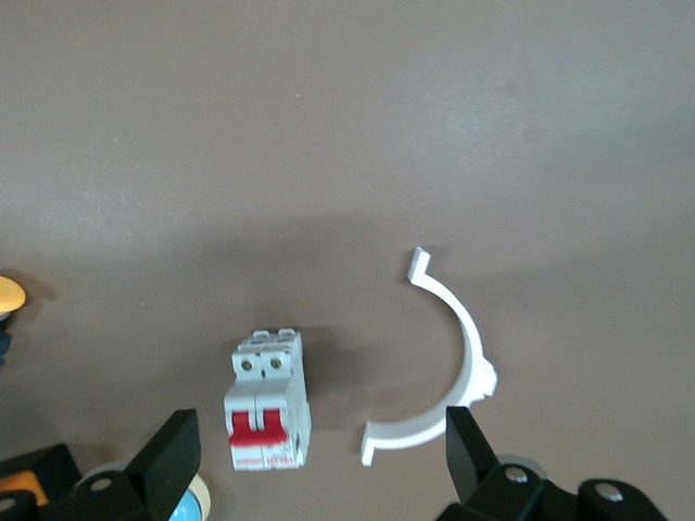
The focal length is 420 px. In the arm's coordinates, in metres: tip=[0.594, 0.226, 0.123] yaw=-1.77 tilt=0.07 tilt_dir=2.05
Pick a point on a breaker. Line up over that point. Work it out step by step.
Breaker: pixel (266, 406)
Spot straight below the gripper: (342, 319)
Offset right in the image ≈ -0.039 m
Offset up in the image ≈ -0.030 m
Image right, in the arm's axes = (cos(yaw), sin(yaw)) = (cos(-1.77), sin(-1.77)) = (-0.198, -0.980)
Image up, in the arm's axes = (-sin(yaw), cos(yaw)) = (0.980, -0.198)
Move = offset right * image right + offset up * image up = -0.039 * (-0.198, -0.980) + (-0.030) * (0.980, -0.198) = (-0.022, 0.044) m
Target = tip + move = (0.594, 0.226) + (-0.022, 0.044) = (0.572, 0.270) m
Length of the move = sqrt((-0.022)^2 + 0.044^2) = 0.049 m
Lined up already (within 0.02 m)? 0.049 >= 0.02, so no
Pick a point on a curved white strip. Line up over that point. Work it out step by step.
Curved white strip: pixel (476, 382)
Spot straight below the gripper: (342, 319)
Offset right in the image ≈ 0.088 m
Offset up in the image ≈ -0.037 m
Image right, in the arm's axes = (cos(yaw), sin(yaw)) = (cos(-1.77), sin(-1.77)) = (-0.198, -0.980)
Image up, in the arm's axes = (-sin(yaw), cos(yaw)) = (0.980, -0.198)
Move = offset right * image right + offset up * image up = 0.088 * (-0.198, -0.980) + (-0.037) * (0.980, -0.198) = (-0.054, -0.079) m
Target = tip + move = (0.594, 0.226) + (-0.054, -0.079) = (0.540, 0.147) m
Length of the move = sqrt((-0.054)^2 + (-0.079)^2) = 0.096 m
Lined up already (within 0.02 m)? 0.096 >= 0.02, so no
